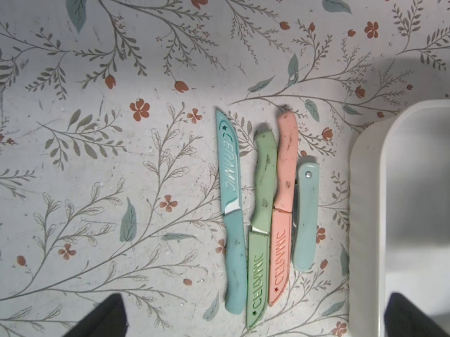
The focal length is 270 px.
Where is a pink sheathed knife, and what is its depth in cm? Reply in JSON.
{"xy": [287, 119], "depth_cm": 24.0}
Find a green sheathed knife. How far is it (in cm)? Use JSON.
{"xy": [266, 139], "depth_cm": 23.7}
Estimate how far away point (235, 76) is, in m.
0.241
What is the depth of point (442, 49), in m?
0.284
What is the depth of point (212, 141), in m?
0.240
